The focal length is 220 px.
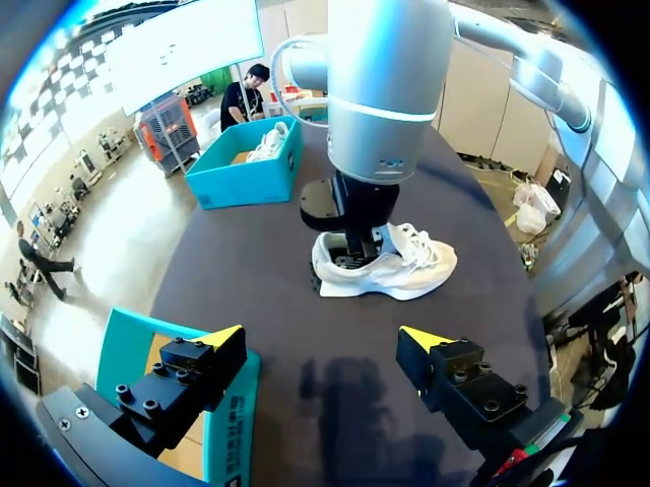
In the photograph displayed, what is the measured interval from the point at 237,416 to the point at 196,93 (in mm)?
7717

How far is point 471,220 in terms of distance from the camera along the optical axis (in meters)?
0.488

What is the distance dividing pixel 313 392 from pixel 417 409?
182 millimetres

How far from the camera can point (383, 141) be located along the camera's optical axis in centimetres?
15.1

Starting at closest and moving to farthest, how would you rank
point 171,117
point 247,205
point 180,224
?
point 247,205
point 180,224
point 171,117

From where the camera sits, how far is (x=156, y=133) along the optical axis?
1.970 metres

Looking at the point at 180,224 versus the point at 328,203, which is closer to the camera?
the point at 328,203

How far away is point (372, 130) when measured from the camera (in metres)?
0.145

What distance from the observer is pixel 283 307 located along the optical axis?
40.0 centimetres

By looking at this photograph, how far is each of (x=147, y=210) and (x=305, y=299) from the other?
297.8cm

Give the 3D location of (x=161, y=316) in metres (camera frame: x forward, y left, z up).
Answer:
(0.398, 0.393, -0.165)

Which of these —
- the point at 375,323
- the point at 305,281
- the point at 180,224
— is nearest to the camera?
the point at 375,323

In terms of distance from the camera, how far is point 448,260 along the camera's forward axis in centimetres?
35.6

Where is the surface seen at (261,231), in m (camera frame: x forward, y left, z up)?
(0.526, 0.154, 0.042)

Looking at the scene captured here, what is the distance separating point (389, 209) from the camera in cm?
25.0

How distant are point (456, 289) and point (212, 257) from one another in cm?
57.2

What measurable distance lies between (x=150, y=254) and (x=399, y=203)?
2.258 metres

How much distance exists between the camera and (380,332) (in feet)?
1.159

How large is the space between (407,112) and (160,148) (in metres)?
3.373

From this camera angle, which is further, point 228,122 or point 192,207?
point 192,207

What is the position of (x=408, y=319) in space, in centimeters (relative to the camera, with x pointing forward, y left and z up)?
(36.1, -15.9, -13.1)

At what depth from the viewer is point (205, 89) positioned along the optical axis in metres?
4.531

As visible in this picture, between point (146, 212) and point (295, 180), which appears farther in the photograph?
point (146, 212)
